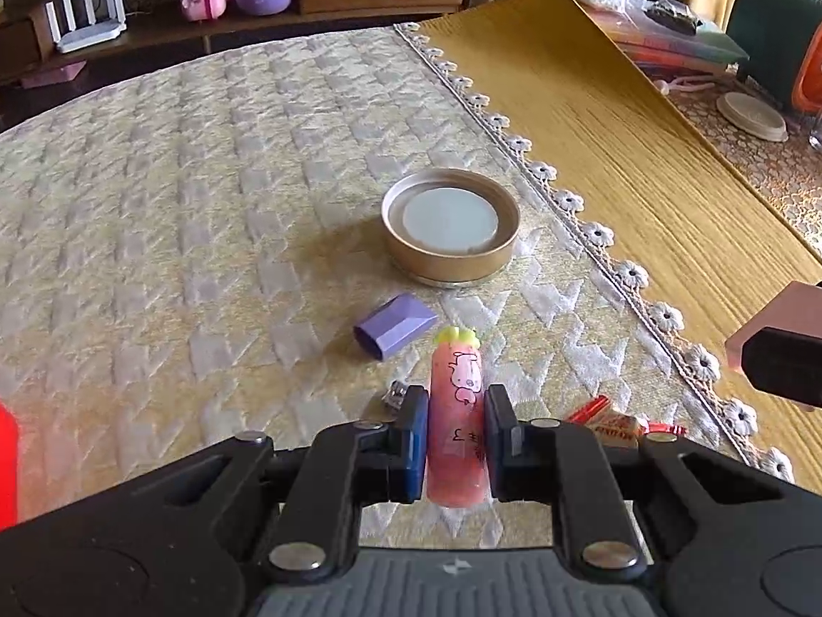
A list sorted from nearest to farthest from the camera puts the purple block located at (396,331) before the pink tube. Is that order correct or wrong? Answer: wrong
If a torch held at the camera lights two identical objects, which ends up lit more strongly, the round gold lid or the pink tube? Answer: the pink tube
